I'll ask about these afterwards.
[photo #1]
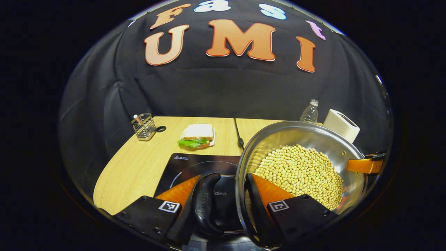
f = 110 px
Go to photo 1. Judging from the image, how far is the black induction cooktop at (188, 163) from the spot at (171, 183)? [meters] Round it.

0.08 metres

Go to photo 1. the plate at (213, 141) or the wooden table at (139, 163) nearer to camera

The wooden table

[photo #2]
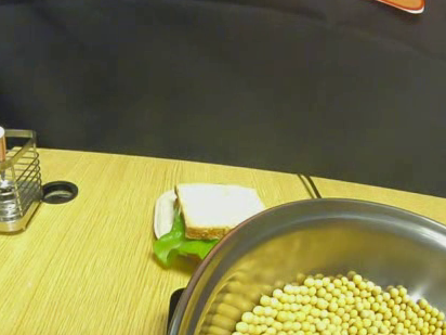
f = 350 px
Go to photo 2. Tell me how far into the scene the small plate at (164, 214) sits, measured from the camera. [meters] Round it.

0.39 metres

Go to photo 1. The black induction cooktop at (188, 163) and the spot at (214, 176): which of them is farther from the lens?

The black induction cooktop at (188, 163)

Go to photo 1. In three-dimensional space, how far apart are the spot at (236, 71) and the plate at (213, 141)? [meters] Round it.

0.37 metres

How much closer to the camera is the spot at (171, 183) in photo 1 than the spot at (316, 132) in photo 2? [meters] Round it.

0.41 metres

